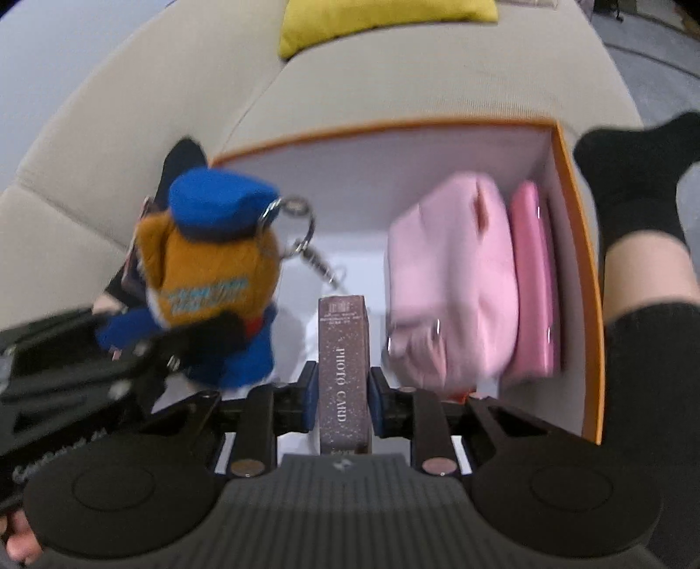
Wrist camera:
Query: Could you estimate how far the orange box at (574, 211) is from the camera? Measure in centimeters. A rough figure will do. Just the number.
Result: 14
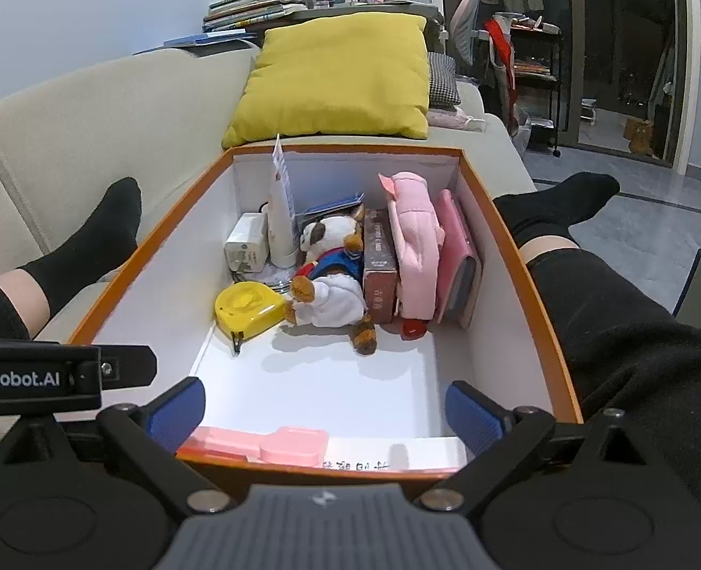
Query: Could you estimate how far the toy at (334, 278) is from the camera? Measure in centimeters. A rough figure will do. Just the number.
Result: 32
